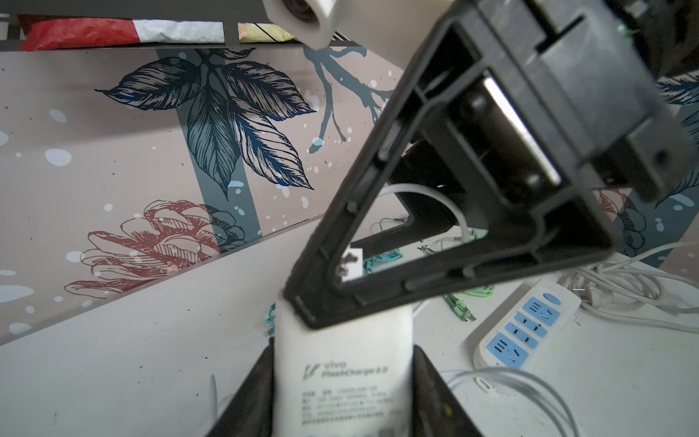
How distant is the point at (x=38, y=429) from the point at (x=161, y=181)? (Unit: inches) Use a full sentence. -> distance from the point at (x=161, y=181) to the point at (x=38, y=429) is roughly 11.9 inches
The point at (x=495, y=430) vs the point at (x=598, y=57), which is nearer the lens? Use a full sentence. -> Comparing the point at (x=495, y=430) with the point at (x=598, y=57), the nearer to the camera is the point at (x=598, y=57).
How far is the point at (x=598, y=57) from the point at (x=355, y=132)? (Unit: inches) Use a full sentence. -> Measured point to point, the point at (x=598, y=57) and the point at (x=355, y=132) are 23.1 inches apart.
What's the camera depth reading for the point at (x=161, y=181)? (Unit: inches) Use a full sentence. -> By my estimate, the point at (x=161, y=181) is 16.3 inches from the camera.
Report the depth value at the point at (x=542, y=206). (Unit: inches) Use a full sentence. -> The camera sees the point at (x=542, y=206) at a depth of 2.5 inches.
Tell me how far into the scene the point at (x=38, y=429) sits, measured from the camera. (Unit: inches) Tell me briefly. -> The point at (x=38, y=429) is at a depth of 10.2 inches.
